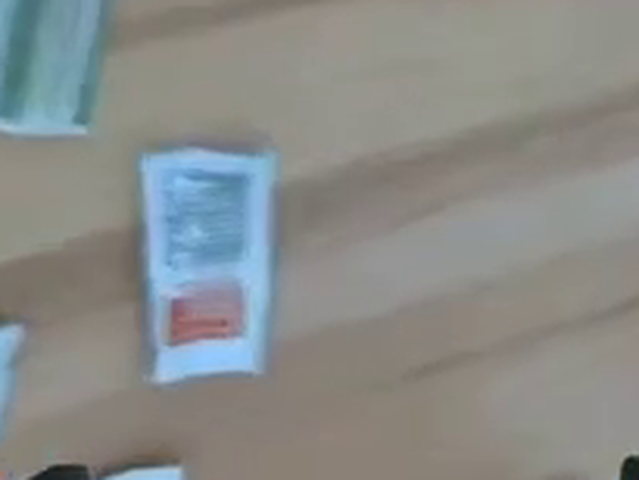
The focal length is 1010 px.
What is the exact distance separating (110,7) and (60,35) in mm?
12

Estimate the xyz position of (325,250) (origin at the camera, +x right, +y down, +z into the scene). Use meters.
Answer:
(0.001, 0.003, 0.267)

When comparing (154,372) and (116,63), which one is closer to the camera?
(116,63)

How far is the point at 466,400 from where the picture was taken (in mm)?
311

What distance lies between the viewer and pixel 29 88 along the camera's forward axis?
21.7cm

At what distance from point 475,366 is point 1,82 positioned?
163mm

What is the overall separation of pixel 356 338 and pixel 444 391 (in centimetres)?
3.9

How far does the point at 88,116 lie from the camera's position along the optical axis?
0.226m

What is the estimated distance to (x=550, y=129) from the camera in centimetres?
28.0

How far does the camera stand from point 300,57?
241 millimetres

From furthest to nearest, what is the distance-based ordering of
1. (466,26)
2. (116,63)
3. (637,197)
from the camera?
(637,197) → (466,26) → (116,63)

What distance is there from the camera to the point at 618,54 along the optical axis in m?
0.278

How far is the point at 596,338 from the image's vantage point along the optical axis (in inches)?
12.69

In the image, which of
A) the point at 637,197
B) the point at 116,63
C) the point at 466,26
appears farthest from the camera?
the point at 637,197

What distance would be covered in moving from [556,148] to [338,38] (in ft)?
0.248

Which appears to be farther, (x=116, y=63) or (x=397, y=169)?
(x=397, y=169)

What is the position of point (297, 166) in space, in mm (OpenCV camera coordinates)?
(-6, -18, 253)

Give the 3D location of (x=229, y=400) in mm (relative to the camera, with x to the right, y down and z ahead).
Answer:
(-25, 44, 275)

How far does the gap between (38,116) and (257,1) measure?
5.5 cm

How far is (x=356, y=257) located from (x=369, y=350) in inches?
1.23

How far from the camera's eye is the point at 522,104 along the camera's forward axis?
27.2 cm

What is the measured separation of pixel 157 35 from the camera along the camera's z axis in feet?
0.737
